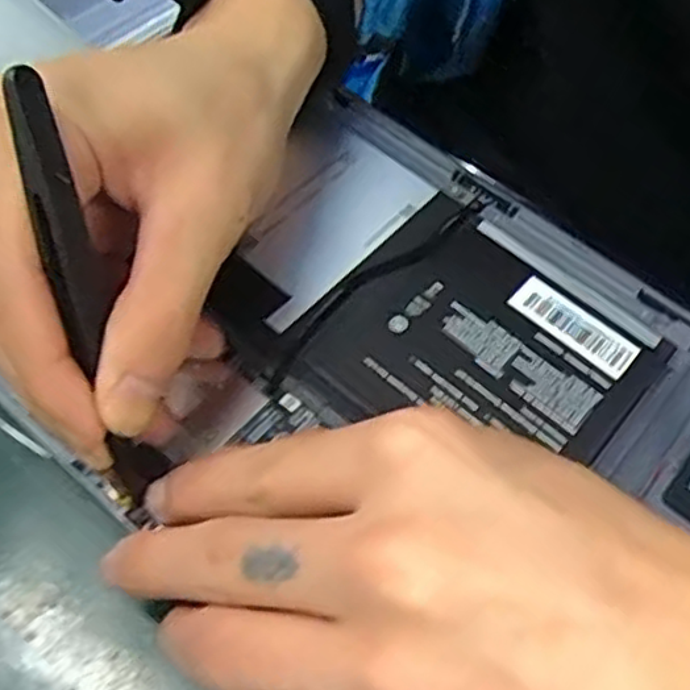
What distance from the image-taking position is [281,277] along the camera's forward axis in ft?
0.880

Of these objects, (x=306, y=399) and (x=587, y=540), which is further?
(x=306, y=399)

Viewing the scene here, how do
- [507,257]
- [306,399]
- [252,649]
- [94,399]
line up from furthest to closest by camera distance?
[507,257], [306,399], [94,399], [252,649]

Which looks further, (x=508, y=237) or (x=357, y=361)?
(x=508, y=237)

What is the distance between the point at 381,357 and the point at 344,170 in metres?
0.079

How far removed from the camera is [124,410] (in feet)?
0.681

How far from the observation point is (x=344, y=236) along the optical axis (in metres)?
0.280

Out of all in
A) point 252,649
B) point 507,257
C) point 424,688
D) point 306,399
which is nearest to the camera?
point 424,688

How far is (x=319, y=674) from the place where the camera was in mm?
168

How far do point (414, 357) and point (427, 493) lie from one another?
0.097 metres

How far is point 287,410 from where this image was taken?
0.248 metres

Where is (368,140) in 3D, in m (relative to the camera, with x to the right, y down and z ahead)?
(0.009, -0.077, 0.303)

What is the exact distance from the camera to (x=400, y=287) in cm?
26.9

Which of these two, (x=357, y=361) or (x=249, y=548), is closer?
(x=249, y=548)

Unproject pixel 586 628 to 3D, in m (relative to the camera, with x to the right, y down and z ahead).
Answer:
(0.049, 0.057, 0.164)

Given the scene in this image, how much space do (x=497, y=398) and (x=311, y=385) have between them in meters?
0.057

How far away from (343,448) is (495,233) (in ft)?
0.432

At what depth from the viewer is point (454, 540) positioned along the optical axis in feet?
0.521

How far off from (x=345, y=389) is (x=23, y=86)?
12.2cm

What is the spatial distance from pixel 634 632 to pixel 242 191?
0.143m

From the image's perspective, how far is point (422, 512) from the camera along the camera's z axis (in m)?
0.160

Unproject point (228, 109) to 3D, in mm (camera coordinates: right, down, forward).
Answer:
(-32, -64, 220)

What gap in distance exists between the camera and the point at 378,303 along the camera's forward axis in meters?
0.266
